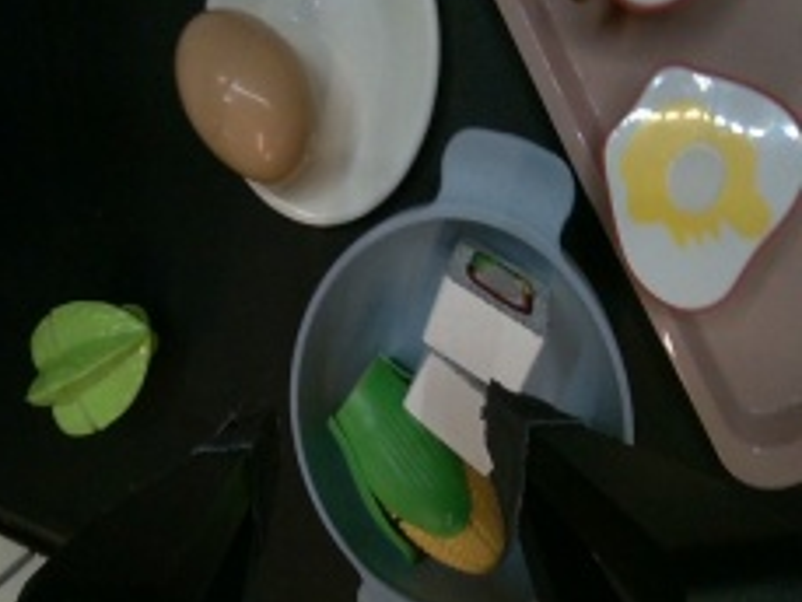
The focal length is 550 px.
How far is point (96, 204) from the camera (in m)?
0.308
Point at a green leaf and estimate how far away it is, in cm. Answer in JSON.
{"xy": [82, 358], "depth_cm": 29.5}
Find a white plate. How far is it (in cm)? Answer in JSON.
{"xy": [372, 50], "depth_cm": 22.7}
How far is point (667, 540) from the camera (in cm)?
7.6
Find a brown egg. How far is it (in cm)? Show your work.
Location: (243, 92)
Edge pixels: (191, 122), (298, 68)
Size in pixels = √((298 − 191)² + (122 − 68)²) = 120 px
True size ≈ 4.7 cm
Depth = focal length × true size / size in pixels = 550 × 4.7 / 120 = 21.5 cm
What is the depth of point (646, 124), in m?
0.184
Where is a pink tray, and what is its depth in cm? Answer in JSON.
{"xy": [730, 348], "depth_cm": 21.1}
